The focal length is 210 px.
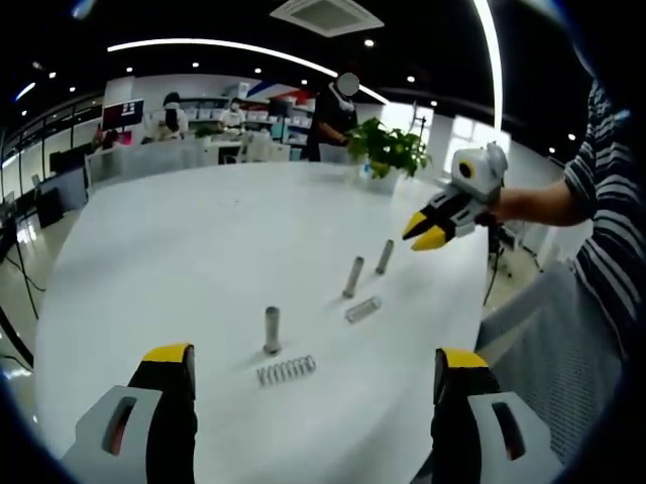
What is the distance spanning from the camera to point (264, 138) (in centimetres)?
251.7

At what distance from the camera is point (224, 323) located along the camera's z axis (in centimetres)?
20.7

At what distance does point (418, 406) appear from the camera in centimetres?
14.8

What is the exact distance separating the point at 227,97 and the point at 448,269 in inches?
205.63

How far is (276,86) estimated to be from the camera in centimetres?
399.2

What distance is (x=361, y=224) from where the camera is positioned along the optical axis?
0.52 meters

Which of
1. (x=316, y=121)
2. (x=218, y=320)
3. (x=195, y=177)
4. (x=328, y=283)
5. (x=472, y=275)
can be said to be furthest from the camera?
(x=316, y=121)

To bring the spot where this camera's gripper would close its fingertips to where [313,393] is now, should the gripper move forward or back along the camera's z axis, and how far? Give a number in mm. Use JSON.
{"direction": "forward", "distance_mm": 42}

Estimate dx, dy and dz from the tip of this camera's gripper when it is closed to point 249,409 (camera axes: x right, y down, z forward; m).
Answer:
(-0.061, 0.072, 0.017)

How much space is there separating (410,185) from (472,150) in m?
1.22

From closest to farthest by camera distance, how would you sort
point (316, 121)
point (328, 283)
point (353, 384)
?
point (353, 384) < point (328, 283) < point (316, 121)

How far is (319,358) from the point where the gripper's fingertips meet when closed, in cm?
9.0

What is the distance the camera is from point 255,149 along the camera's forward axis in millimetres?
2560

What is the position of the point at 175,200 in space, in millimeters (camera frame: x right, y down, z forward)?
(-414, -145, 499)

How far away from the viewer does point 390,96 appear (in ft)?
13.15

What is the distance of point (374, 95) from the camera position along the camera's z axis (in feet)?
13.51

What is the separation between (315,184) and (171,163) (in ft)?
2.50

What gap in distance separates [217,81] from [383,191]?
490.7 cm

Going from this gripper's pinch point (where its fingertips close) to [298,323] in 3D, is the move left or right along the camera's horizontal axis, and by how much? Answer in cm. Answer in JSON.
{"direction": "left", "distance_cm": 2.8}

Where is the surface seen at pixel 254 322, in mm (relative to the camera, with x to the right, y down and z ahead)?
(-71, 78, 218)

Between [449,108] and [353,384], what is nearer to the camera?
[353,384]

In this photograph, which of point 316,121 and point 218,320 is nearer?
point 218,320

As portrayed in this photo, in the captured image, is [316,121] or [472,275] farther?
[316,121]

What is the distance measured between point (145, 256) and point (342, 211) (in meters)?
0.49

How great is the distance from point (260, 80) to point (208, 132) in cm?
228.5

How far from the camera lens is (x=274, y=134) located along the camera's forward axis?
3.73 m

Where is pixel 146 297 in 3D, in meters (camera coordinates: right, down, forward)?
(-0.221, 0.060, 0.203)
